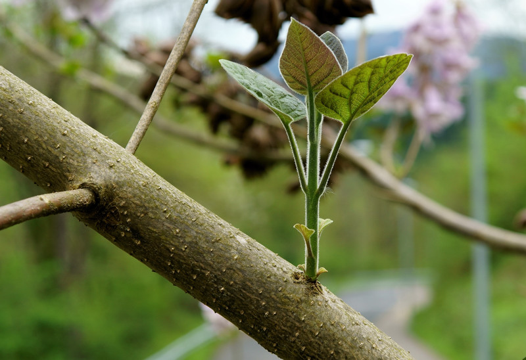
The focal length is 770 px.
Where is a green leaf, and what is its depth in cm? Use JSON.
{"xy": [360, 88], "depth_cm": 30.1}
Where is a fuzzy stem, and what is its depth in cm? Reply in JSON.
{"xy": [313, 186], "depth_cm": 31.1}
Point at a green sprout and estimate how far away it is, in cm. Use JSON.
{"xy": [322, 99], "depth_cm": 30.6}
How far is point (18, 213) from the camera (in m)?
0.267
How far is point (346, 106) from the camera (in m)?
0.309
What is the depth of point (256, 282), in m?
0.319
